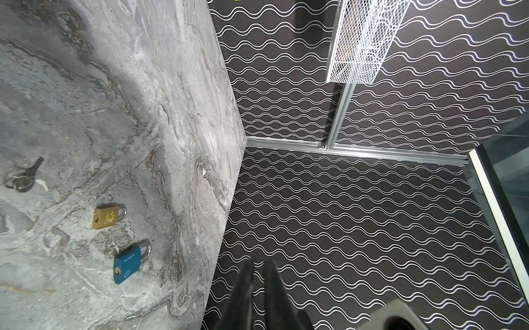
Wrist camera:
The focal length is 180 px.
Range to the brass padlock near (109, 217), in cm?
24.5
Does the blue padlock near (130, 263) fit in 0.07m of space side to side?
Yep.
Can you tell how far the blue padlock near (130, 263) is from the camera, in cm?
28.1
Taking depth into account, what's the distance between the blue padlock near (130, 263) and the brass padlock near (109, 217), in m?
0.084
